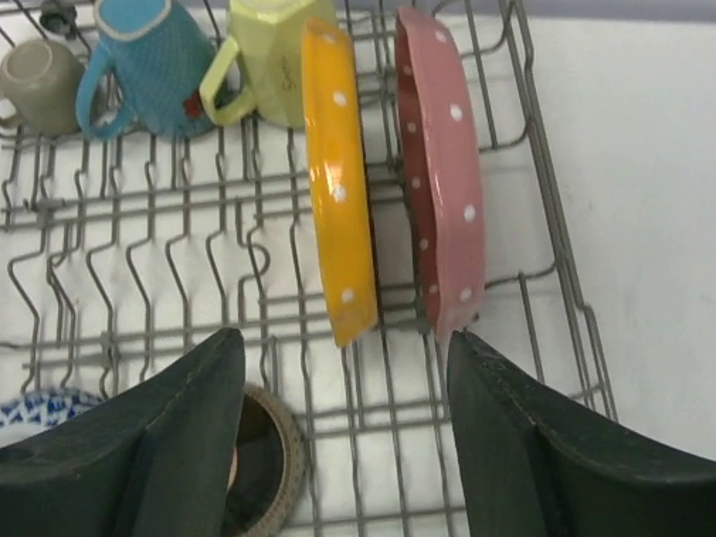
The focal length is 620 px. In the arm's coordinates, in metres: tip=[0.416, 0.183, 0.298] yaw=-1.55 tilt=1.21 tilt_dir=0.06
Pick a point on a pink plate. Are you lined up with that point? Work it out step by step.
Pink plate: pixel (434, 92)
Where the gripper would land if it went straight down: (388, 430)
Offset right in the image: about 0.030 m
Offset up in the image: about 0.138 m
Image right, in the arm's axes = (cos(yaw), sin(yaw)) = (cos(-1.55), sin(-1.55)) = (0.021, -1.000)
Image up, in the arm's axes = (-sin(yaw), cos(yaw)) = (1.000, 0.021)
Move = offset right * image right + offset up * image up = 0.030 * (0.021, -1.000) + 0.138 * (1.000, 0.021) = (0.139, -0.027) m
Target = tip + move = (0.416, 0.183) + (0.139, -0.027) = (0.555, 0.156) m
Distance to move = sqrt(0.139^2 + (-0.027)^2) = 0.142 m
Lined up (within 0.02 m)? 0.142 >= 0.02, so no
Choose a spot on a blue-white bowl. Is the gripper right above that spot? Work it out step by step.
Blue-white bowl: pixel (41, 408)
Where the gripper would land if it went straight down: (388, 430)
Offset right in the image: about -0.219 m
Offset up in the image: about 0.010 m
Image right, in the arm's axes = (cos(yaw), sin(yaw)) = (cos(-1.55), sin(-1.55)) = (0.021, -1.000)
Image up, in the arm's axes = (-sin(yaw), cos(yaw)) = (1.000, 0.021)
Move = offset right * image right + offset up * image up = -0.219 * (0.021, -1.000) + 0.010 * (1.000, 0.021) = (0.005, 0.219) m
Target = tip + move = (0.416, 0.183) + (0.005, 0.219) = (0.421, 0.402) m
Distance to move = sqrt(0.005^2 + 0.219^2) = 0.219 m
Lined up (within 0.02 m)? 0.219 >= 0.02, so no
